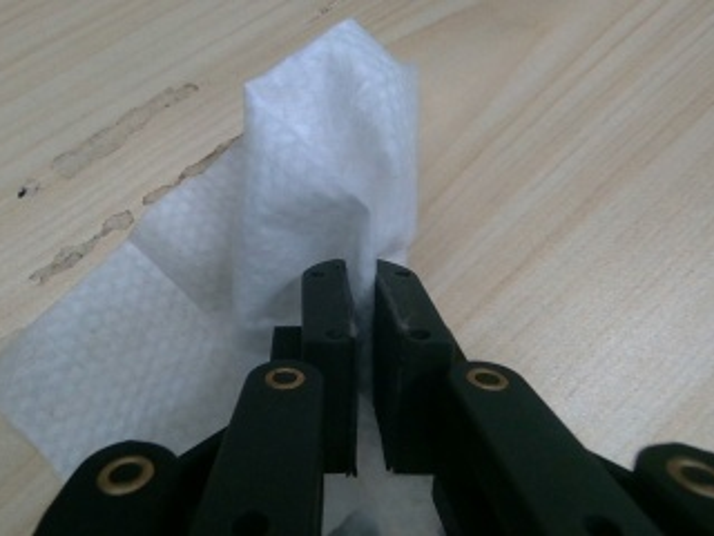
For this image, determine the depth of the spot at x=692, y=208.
The spot at x=692, y=208 is at a depth of 13.5 centimetres.

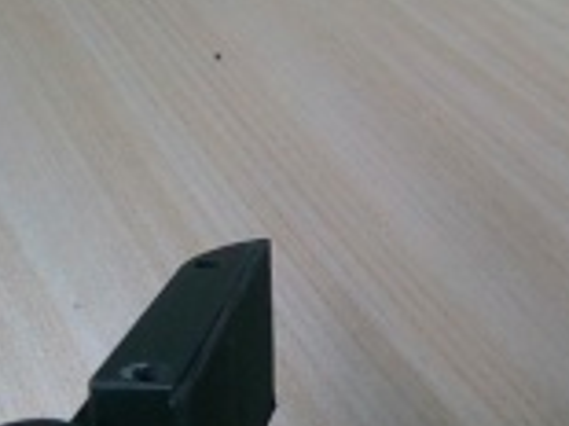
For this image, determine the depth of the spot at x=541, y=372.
The spot at x=541, y=372 is at a depth of 12.5 centimetres.

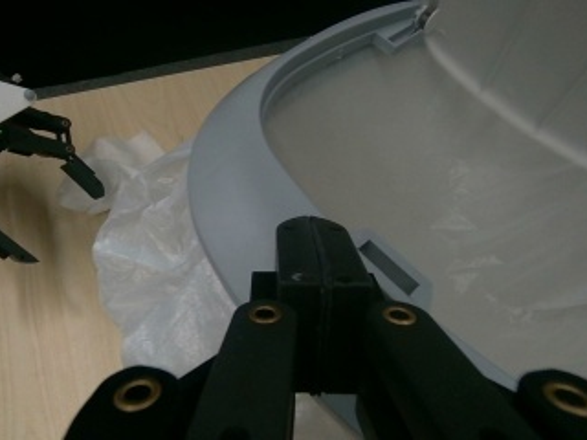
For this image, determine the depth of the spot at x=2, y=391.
The spot at x=2, y=391 is at a depth of 29.6 centimetres.

